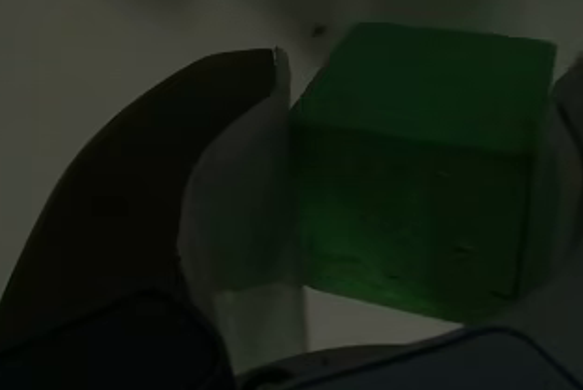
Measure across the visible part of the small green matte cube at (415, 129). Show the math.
Actual size ≈ 4.8 cm
Edges: (389, 305), (431, 30)
Apparent size = √((431 - 389)² + (305 - 30)²) = 278 px
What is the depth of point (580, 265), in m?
0.067
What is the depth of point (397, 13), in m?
0.161
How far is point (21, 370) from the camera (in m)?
0.068
